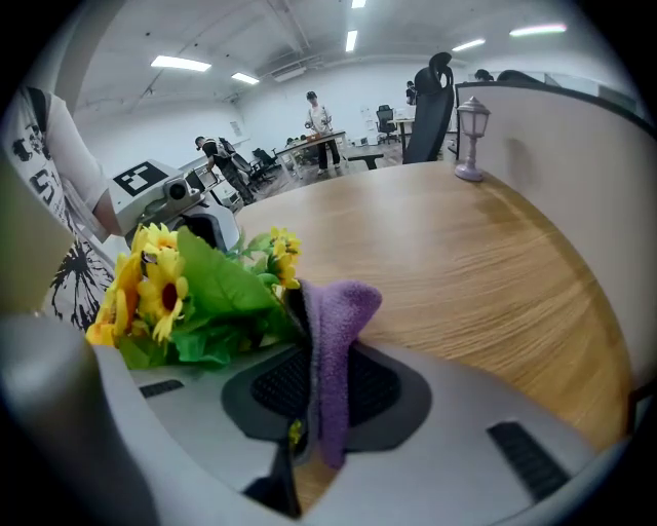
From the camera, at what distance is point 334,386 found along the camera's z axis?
0.280 feet

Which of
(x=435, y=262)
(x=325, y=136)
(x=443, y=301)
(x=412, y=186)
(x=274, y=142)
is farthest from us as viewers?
(x=274, y=142)

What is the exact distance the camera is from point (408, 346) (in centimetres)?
12.0

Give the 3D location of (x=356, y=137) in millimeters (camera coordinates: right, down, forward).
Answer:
(776, -3430, 3643)

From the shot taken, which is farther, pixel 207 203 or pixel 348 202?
pixel 348 202

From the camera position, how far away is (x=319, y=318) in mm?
88

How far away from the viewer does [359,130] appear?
3512 mm

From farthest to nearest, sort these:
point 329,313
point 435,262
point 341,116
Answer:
point 341,116, point 435,262, point 329,313

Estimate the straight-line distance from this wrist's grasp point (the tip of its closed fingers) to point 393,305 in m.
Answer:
0.086

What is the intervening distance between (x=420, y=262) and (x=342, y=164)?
349.1cm

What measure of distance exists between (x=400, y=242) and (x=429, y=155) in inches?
20.60

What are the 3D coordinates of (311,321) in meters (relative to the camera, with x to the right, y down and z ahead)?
(-0.010, 0.036, 0.086)

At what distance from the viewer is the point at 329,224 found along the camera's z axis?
28.0 cm

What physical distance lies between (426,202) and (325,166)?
11.012 feet

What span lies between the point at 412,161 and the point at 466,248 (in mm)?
701

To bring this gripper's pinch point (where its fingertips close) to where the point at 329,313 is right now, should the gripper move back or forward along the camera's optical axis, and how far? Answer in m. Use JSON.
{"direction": "back", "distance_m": 0.020}

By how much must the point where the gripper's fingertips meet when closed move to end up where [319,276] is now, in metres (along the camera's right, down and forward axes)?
(-0.005, -0.030, 0.098)

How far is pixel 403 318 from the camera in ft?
0.453

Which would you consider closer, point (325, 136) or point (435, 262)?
point (435, 262)

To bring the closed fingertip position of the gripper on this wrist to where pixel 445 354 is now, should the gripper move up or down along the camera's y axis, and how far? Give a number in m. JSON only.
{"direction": "down", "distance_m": 0.031}

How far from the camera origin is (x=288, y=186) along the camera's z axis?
295.6 cm

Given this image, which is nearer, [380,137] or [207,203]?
[207,203]

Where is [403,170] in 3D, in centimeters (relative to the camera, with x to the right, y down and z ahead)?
(20.8, -24.9, 37.1)

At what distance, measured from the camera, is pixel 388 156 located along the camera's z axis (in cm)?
271.8

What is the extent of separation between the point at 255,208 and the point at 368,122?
4.733 m

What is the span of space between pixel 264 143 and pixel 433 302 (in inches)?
210.17

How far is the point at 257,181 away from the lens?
11.790 ft
